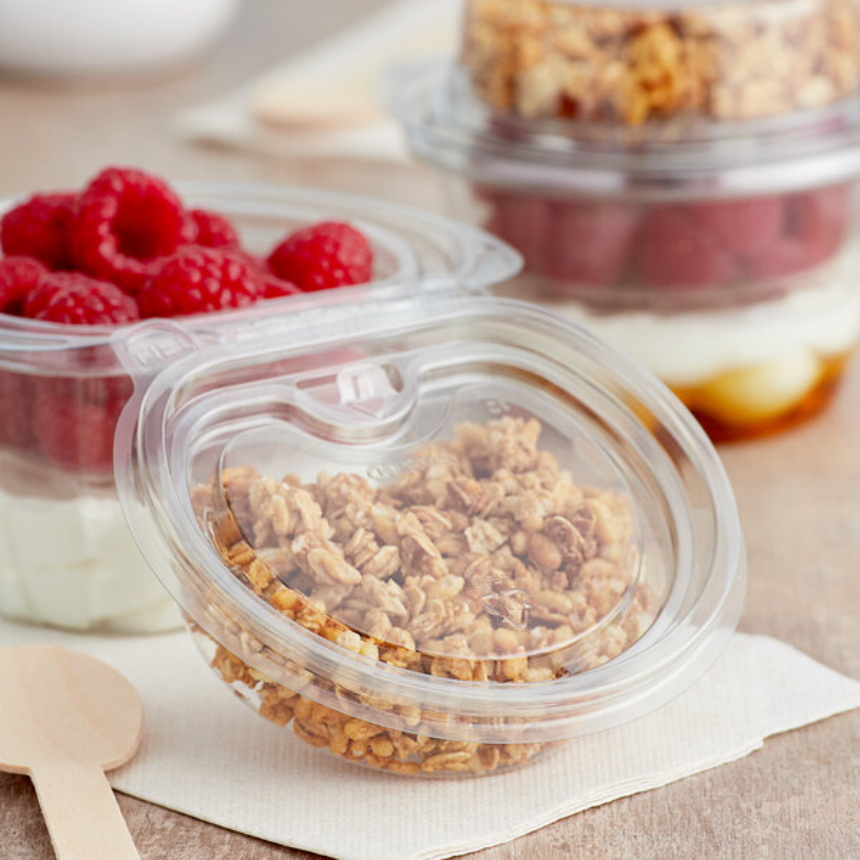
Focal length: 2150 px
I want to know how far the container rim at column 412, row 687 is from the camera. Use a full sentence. From where the picture was taken, the container rim at column 412, row 687 is about 32.2 centimetres away.
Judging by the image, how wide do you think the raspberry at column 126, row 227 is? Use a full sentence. The raspberry at column 126, row 227 is roughly 1.9 centimetres across.
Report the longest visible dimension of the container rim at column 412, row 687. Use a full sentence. The real-world length of the container rim at column 412, row 687 comes to approximately 9.7 centimetres.
